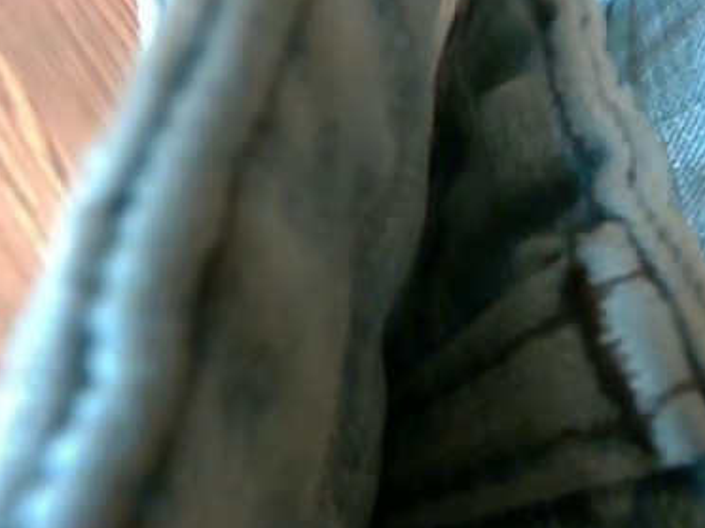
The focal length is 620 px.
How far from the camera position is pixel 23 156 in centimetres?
31.5

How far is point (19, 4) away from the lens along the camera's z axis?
0.328 m

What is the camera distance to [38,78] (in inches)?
12.57

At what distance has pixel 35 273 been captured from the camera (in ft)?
0.998

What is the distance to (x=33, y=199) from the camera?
1.017ft

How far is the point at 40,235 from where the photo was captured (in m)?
0.307

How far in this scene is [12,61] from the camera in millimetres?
324
